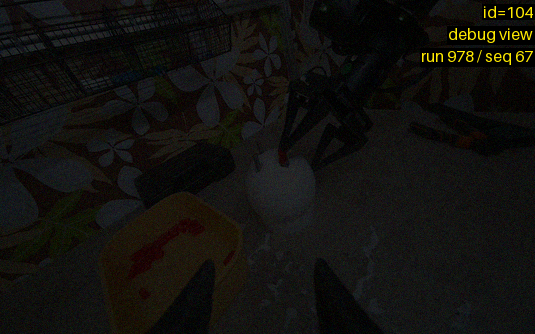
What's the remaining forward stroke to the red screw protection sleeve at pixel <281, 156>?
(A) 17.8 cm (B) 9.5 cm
A
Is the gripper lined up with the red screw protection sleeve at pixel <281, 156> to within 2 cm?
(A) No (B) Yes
A
